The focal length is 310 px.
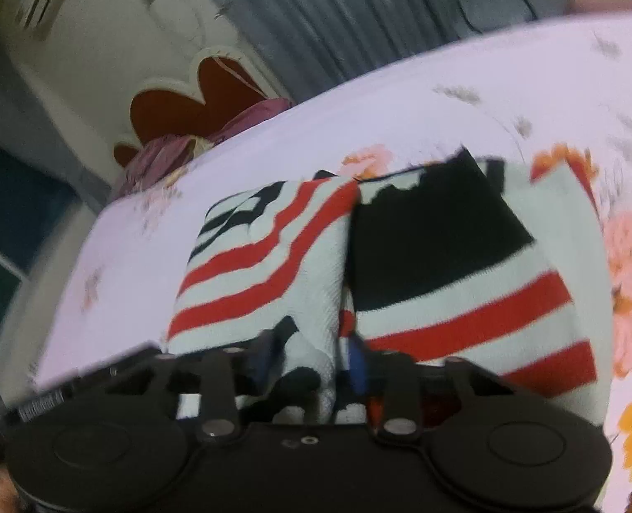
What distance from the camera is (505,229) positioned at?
142 mm

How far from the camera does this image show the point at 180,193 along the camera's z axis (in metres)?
0.514

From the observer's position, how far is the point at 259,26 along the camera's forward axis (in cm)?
111.8

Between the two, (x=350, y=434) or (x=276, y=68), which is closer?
(x=350, y=434)

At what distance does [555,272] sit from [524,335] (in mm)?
36

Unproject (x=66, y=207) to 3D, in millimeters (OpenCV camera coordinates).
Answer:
(-1810, -372, 1665)

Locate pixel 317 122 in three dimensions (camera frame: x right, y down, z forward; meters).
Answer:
(0.003, -0.174, 0.370)

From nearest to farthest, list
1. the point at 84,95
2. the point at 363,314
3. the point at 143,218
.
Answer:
the point at 363,314
the point at 143,218
the point at 84,95

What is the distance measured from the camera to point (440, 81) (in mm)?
279

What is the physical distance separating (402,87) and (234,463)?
14.74 inches

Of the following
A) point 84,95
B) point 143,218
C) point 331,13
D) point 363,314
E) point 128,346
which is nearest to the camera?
point 363,314

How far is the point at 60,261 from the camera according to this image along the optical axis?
5.130 ft

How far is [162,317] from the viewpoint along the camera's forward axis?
319 mm

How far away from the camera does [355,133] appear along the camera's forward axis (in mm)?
305

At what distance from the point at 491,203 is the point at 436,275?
5.7 cm

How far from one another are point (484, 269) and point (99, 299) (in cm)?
63.0

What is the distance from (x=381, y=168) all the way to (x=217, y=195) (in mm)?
255

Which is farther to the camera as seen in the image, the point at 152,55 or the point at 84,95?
the point at 84,95

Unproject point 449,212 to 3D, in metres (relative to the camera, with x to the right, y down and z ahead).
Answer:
(0.081, -0.027, 0.173)

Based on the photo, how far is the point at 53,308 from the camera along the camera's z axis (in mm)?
1435

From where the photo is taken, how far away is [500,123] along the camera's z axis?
20.2 cm

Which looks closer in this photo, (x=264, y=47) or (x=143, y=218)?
(x=143, y=218)

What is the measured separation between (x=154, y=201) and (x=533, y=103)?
0.658 meters
